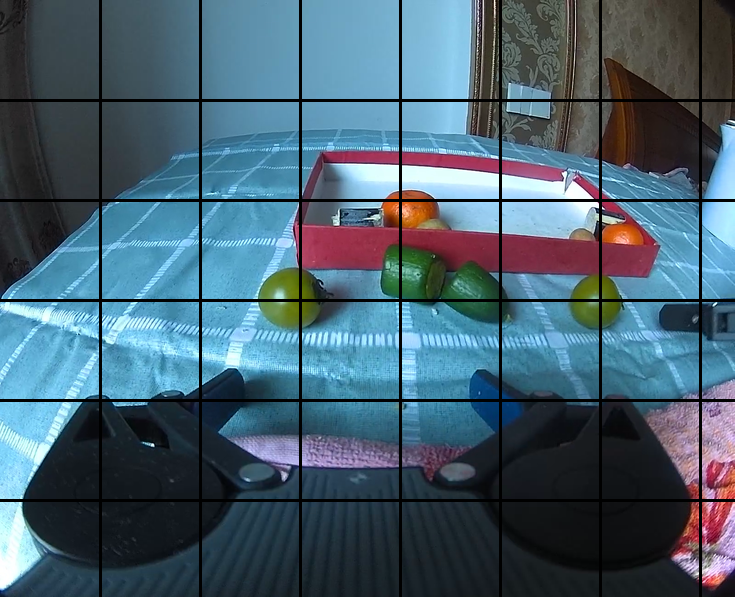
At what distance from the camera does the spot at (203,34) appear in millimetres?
603 mm
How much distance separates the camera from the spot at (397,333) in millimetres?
183 mm
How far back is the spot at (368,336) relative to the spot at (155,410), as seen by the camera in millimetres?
102 mm
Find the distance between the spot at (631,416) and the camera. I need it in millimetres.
67 mm
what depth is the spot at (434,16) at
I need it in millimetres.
681 mm
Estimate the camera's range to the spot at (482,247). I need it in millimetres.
215 mm
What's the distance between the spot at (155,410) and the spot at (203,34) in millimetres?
907 mm
